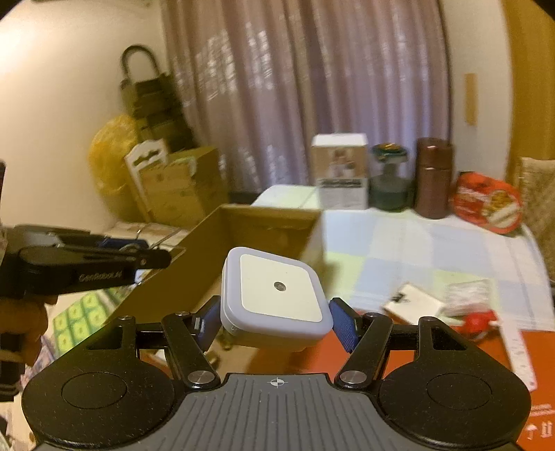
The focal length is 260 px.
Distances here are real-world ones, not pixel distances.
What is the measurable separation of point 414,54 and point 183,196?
145.7 centimetres

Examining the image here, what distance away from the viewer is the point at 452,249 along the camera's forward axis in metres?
0.478

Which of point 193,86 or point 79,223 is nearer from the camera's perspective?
point 79,223

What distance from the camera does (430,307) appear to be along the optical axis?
37.1 centimetres

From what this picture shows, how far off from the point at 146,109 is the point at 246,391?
6.386ft

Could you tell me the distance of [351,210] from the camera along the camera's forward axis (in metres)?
0.675

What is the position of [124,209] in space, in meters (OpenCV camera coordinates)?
(-0.995, -0.199, 1.490)

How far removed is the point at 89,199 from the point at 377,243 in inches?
62.98

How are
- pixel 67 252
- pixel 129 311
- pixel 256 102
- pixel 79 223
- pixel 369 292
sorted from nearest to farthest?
pixel 67 252 → pixel 129 311 → pixel 369 292 → pixel 79 223 → pixel 256 102

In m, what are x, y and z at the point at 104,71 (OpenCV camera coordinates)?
(-1.137, -1.113, 1.161)

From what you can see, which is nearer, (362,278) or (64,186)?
(362,278)

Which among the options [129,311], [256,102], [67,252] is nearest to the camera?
[67,252]

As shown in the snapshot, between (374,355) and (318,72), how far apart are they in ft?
5.048

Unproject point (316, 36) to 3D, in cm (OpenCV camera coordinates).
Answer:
(22.4, -114.2, 111.8)

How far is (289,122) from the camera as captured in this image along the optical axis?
1.541 m

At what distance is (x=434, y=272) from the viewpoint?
0.439 m

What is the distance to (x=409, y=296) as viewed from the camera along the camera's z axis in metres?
0.405

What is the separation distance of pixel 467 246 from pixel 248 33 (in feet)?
5.393

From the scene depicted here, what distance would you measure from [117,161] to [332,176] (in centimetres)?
124.3

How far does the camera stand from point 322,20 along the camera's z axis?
3.433ft

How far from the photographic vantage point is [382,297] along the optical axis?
1.378 feet

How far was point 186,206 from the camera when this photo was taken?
4.129 feet

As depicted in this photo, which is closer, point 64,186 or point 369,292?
point 369,292
